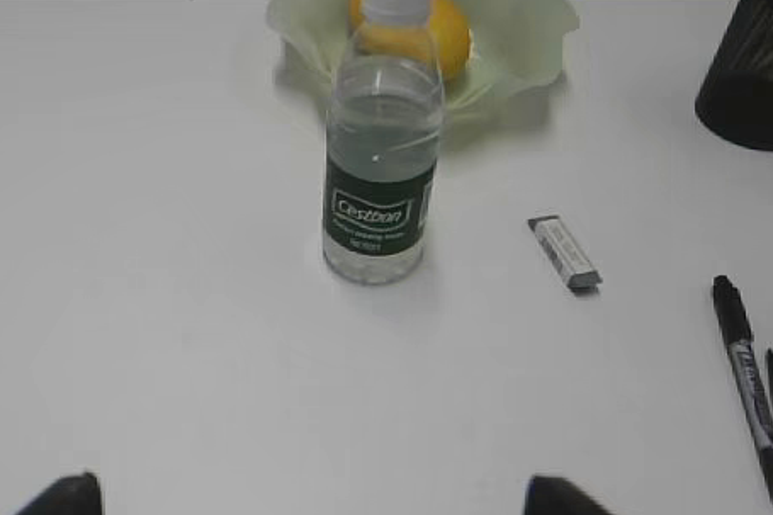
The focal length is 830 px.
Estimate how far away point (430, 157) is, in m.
0.423
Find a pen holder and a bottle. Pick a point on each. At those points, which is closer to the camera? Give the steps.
Pen holder: at (763, 99), depth: about 53.8 cm
Bottle: at (386, 107), depth: about 39.8 cm
Depths: 39.8 < 53.8
Closer to the camera: bottle
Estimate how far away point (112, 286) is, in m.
0.473
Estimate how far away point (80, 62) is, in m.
0.620
